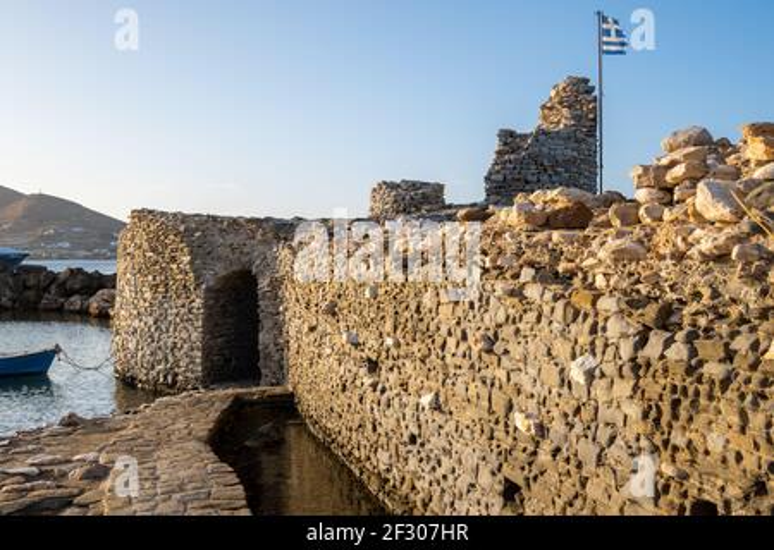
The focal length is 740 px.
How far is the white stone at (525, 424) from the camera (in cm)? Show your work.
Endpoints: (514, 424), (541, 424)
Real size ≈ 17.1 cm
Apparent size = 541 - 514 = 27 px
Depth = focal length · real size / apparent size = 740 · 17.1 / 27 = 468.7 cm
